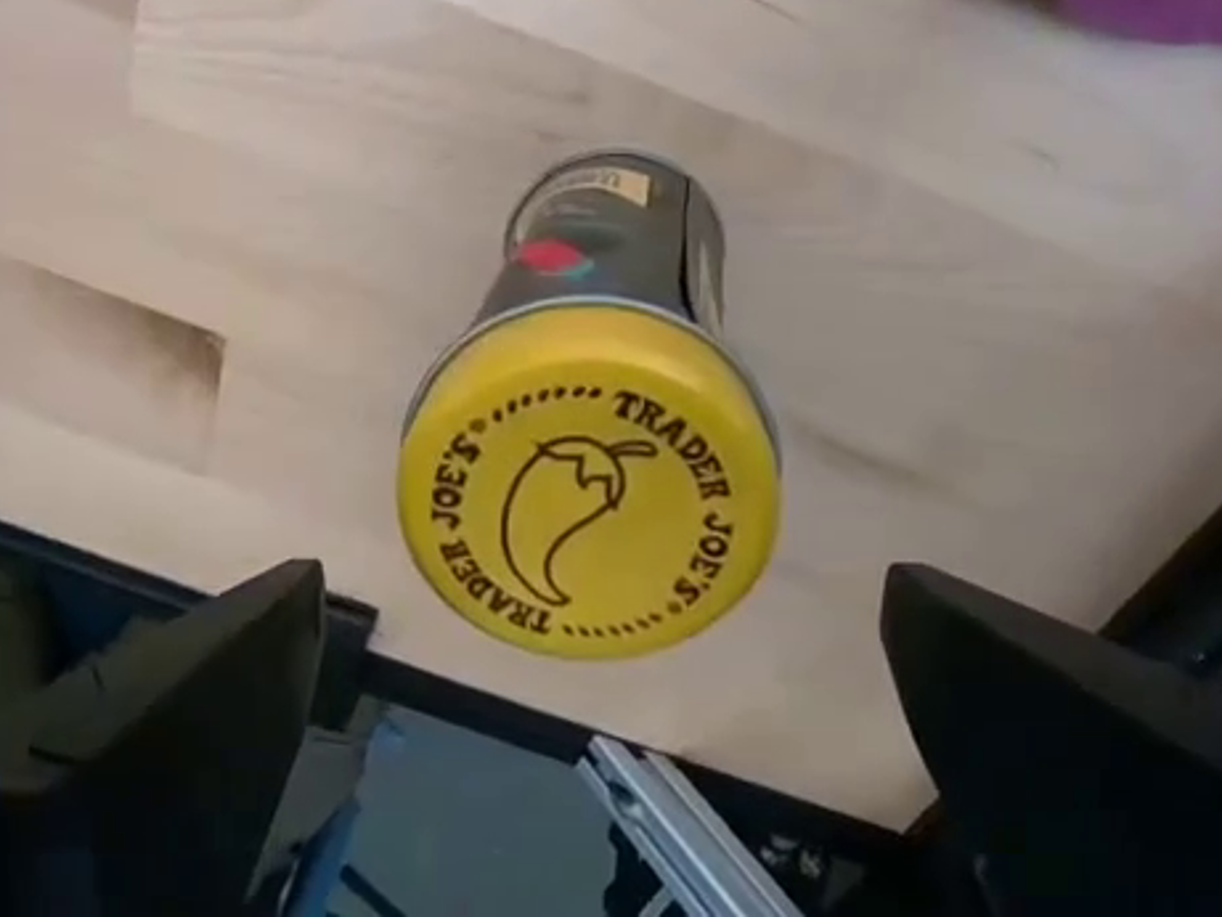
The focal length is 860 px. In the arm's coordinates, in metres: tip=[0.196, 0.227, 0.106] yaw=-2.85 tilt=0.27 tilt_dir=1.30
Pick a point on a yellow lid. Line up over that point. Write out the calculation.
Yellow lid: pixel (589, 488)
Where the gripper would land: (609, 572)
Gap right in the picture ≈ -0.004 m
Gap up in the picture ≈ 0.013 m
Picture right, in the arm's axes = (cos(yaw), sin(yaw)) = (cos(-2.85), sin(-2.85)) = (-0.958, -0.287)
Picture up, in the arm's axes = (-sin(yaw), cos(yaw)) = (0.287, -0.958)
Move = gap right × picture right + gap up × picture up = -0.004 × (-0.958, -0.287) + 0.013 × (0.287, -0.958) = (0.008, -0.011) m
Goal = tip + move = (0.196, 0.227) + (0.008, -0.011) = (0.204, 0.216) m
Distance to move = √(0.008² + (-0.011)²) = 0.014 m
Lined up before moving (within 0.02 m)? 0.014 < 0.02, so yes
